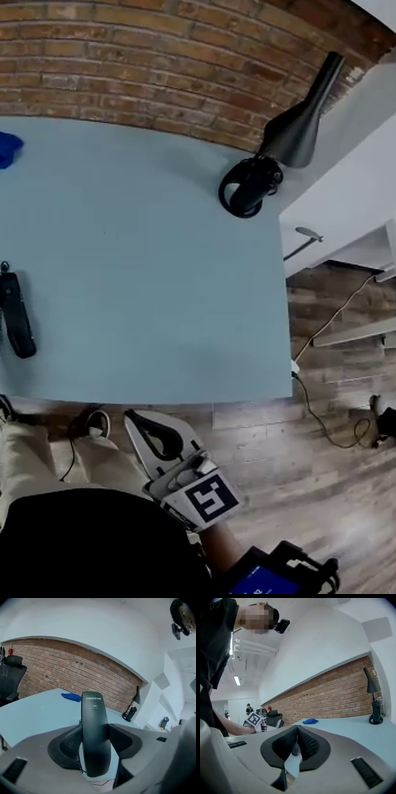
The range from the camera to the handset @ 94,724 is nine centimetres.
The estimated distance from the handset @ 94,724 to the spot at pixel 69,672 is eighty-two centimetres.
The spot at pixel 113,736 lies at roughly eight centimetres from the camera.
Looking through the camera, the spot at pixel 63,674 is about seventy centimetres away.
Measured from the camera, the farther of the spot at pixel 120,701 and the spot at pixel 69,672 is the spot at pixel 120,701.
